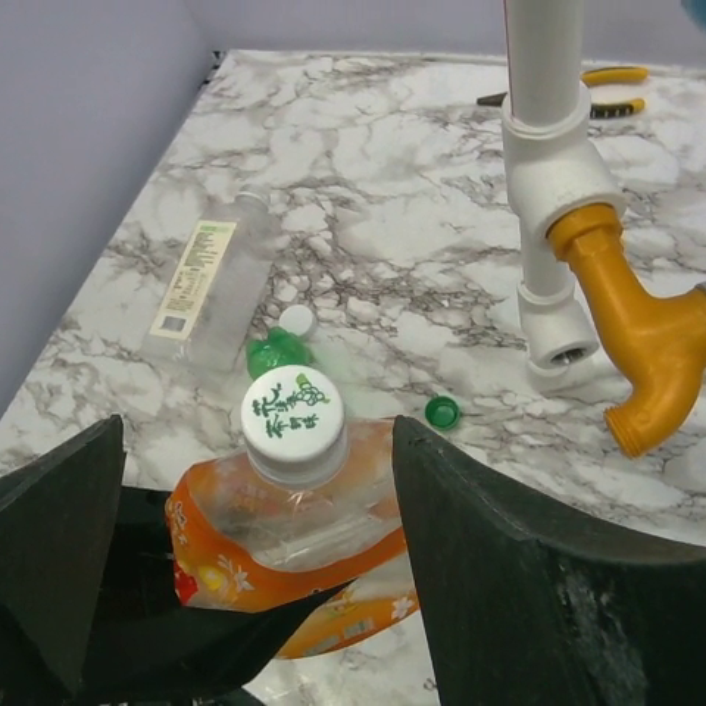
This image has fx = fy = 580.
### Stitching this image onto the left end of a panorama, would the orange fitting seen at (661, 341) sit nearer the stitch line than the far edge?
Options: no | yes
yes

### From the viewpoint of someone looking out from the camera, is the orange fitting on their right or left?
Options: left | right
right

### To push the green cap seen at (441, 412) toward the white cap seen at (291, 408), should I put my hand on the left or right side of the green cap seen at (441, 412), as seen from the camera?
Options: left | right
right

### If your gaze crosses the photo side to side and lands on the green cap seen at (441, 412) later than the white cap seen at (291, 408), which edge is it heading toward, left or right?
Options: left | right
right

